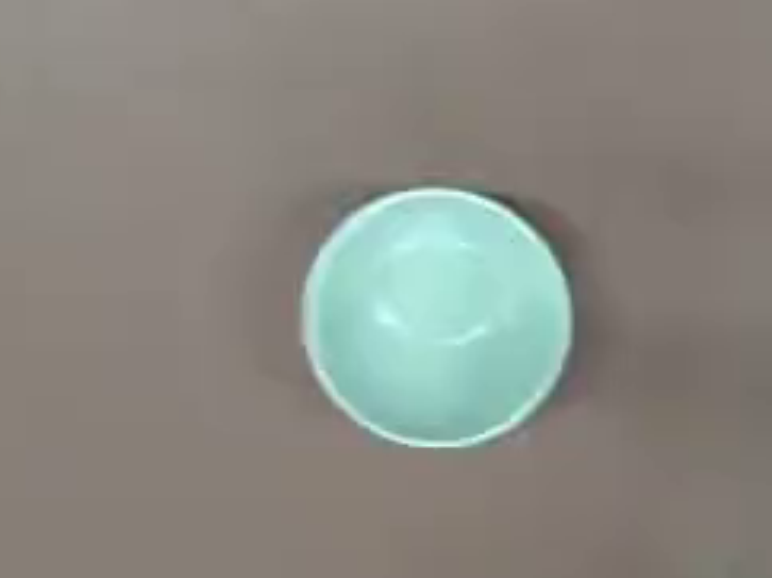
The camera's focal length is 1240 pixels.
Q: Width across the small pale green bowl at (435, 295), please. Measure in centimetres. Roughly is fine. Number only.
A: 12
